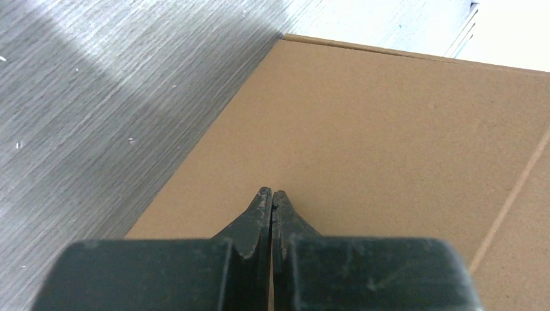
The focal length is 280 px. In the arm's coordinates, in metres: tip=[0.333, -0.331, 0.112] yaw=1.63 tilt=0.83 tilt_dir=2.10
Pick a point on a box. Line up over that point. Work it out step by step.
Box: pixel (395, 136)
Where the gripper would land: (184, 136)
Offset right in the picture ~ 0.059 m
Offset up in the picture ~ 0.024 m
Picture right, in the arm's axes = (cos(yaw), sin(yaw)) = (cos(1.63), sin(1.63)) = (-0.059, 0.998)
Picture up, in the arm's axes = (-sin(yaw), cos(yaw)) = (-0.998, -0.059)
Move = offset right * picture right + offset up * picture up = 0.059 * (-0.059, 0.998) + 0.024 * (-0.998, -0.059) = (-0.027, 0.057) m
Goal = tip + move = (0.333, -0.331) + (-0.027, 0.057) = (0.306, -0.274) m
Distance to move = sqrt((-0.027)**2 + 0.057**2) = 0.063 m
Lined up already (within 0.02 m)? 0.063 >= 0.02, so no
